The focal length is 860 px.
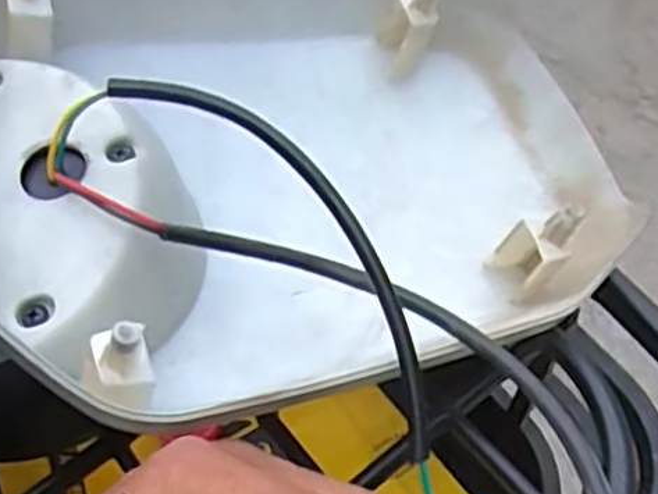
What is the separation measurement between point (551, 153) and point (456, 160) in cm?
3.5

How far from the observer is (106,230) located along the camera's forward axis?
242 mm

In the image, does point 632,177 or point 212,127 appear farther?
point 632,177

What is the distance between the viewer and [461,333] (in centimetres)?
24.3

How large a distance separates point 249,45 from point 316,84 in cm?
3.1

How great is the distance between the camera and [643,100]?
132.9 cm

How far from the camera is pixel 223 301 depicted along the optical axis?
280 millimetres

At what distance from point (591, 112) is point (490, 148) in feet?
3.31

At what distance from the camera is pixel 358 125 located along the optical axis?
1.121ft

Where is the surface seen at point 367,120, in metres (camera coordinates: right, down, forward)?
(0.014, -0.050, 0.344)

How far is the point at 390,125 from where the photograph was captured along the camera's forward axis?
0.35m

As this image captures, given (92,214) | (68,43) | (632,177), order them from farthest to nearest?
(632,177), (68,43), (92,214)

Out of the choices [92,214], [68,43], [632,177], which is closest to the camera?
[92,214]

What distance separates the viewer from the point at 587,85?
1326mm

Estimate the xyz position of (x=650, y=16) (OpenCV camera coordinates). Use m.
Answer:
(0.518, -0.376, 1.480)

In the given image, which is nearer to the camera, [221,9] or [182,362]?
[182,362]

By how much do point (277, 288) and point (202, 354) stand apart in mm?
37

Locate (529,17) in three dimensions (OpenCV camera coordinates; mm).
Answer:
(310, -360, 1405)

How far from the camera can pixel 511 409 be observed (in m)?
0.41

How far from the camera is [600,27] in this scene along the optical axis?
1427mm

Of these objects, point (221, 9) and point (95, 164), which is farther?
point (221, 9)

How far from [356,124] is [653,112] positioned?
43.00 inches

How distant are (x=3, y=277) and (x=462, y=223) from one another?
16.6 cm
